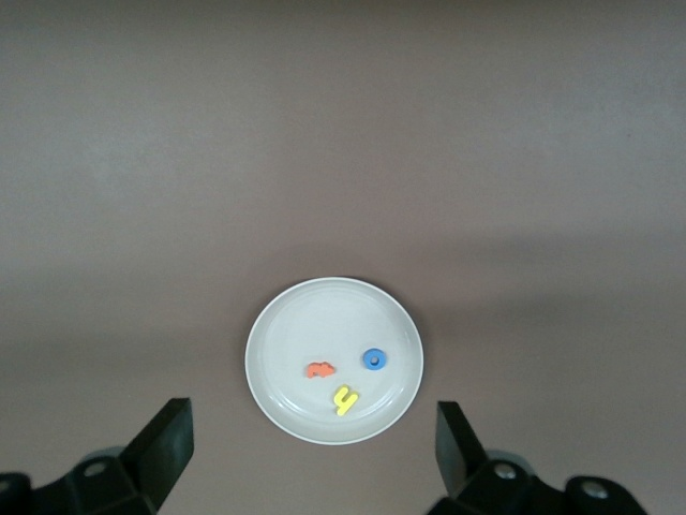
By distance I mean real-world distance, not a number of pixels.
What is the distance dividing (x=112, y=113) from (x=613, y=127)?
53.9cm

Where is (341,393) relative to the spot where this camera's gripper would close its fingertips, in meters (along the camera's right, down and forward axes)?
(0.006, 0.097, 0.320)

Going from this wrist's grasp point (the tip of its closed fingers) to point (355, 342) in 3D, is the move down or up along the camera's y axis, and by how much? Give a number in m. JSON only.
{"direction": "down", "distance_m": 0.036}

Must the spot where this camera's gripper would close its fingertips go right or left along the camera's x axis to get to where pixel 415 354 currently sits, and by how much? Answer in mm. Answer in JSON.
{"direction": "right", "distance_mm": 90}

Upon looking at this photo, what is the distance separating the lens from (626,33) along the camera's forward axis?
428mm

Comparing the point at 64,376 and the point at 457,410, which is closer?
the point at 457,410

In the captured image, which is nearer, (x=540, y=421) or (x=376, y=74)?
(x=376, y=74)

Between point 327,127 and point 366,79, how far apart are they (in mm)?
63

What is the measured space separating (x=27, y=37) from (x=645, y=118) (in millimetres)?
658

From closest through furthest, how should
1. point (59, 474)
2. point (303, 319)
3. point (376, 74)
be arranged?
point (376, 74)
point (303, 319)
point (59, 474)

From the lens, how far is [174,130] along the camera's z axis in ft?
1.453

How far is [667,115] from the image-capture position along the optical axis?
44.1cm

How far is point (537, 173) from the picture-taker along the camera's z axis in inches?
17.76

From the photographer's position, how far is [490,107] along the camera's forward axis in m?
0.440

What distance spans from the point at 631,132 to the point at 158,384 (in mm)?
607

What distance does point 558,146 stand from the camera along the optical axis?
446 mm

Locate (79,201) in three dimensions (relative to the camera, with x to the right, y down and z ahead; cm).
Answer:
(-29.4, -6.4, 45.5)

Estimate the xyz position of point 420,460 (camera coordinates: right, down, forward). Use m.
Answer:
(0.092, 0.248, 0.508)

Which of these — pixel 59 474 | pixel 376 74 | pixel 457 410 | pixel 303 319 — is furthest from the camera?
pixel 59 474

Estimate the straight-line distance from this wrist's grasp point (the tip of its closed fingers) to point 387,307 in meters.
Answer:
0.306

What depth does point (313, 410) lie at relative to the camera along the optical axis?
49.0cm

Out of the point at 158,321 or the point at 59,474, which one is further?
the point at 59,474

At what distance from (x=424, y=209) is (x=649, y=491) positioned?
45.4 centimetres

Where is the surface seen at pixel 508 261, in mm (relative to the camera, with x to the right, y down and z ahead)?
(184, 2, 467)

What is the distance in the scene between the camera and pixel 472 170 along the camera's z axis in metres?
0.451

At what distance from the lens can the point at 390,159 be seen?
0.448 meters

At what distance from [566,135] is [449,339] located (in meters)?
0.258
